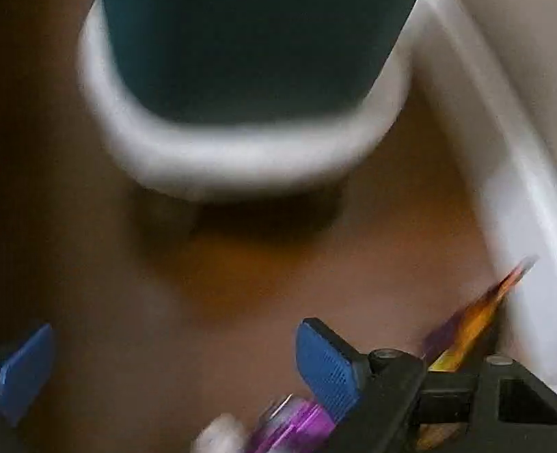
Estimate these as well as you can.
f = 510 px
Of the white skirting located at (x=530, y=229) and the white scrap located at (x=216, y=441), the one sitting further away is the white skirting.
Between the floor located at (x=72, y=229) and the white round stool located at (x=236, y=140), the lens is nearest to the white round stool.
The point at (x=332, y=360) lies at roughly 11.5 centimeters from the camera.
